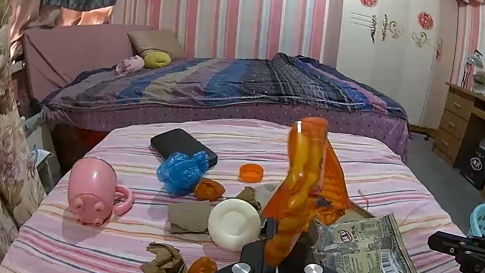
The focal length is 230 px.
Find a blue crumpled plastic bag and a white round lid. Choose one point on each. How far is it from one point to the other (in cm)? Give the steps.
Blue crumpled plastic bag: at (182, 171), depth ≈ 29.3 cm
White round lid: at (233, 223), depth ≈ 24.4 cm
Gap in the image plane ≈ 9.7 cm
Depth gap = 29.3 − 24.4 = 4.9 cm
Total distance = √(gap in the image plane² + depth gap²) = √(9.7² + 4.9²) = 10.9 cm
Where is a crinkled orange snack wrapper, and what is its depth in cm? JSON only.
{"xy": [306, 188], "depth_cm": 7.2}
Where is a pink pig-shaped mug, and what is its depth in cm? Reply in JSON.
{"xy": [91, 193], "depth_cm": 21.7}
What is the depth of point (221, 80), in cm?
103.8
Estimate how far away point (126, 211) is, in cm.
27.0
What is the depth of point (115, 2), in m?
1.328
